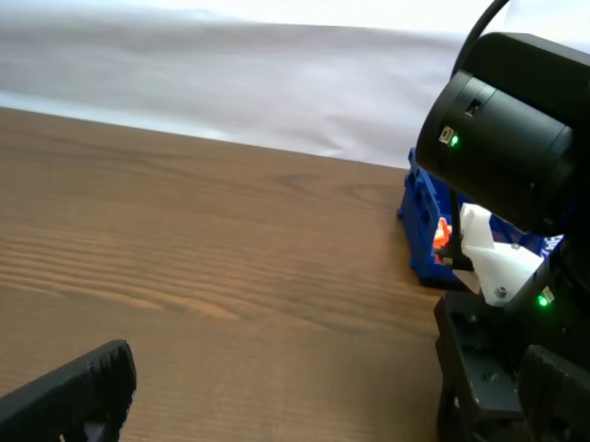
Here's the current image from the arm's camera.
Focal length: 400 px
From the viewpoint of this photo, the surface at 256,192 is 497 mm away.
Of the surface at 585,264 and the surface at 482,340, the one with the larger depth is the surface at 482,340.
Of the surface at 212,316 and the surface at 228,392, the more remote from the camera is the surface at 212,316.
